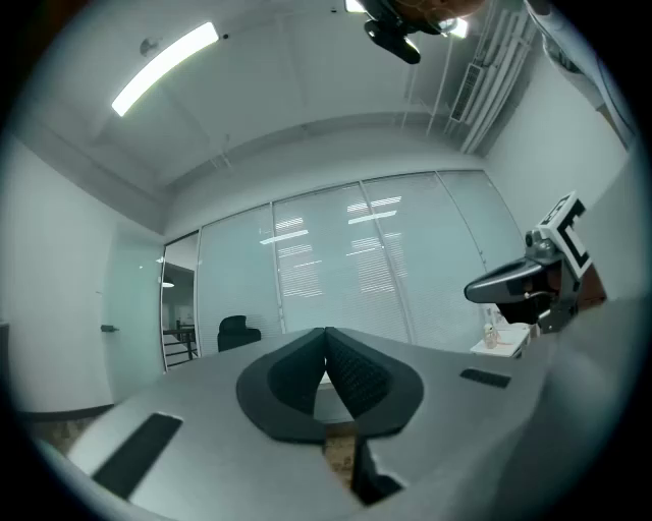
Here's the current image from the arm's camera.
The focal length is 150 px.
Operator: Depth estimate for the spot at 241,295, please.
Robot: around 1.46 m
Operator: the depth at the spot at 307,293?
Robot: around 1.39 m
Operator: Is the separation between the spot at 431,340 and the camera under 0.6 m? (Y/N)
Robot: N
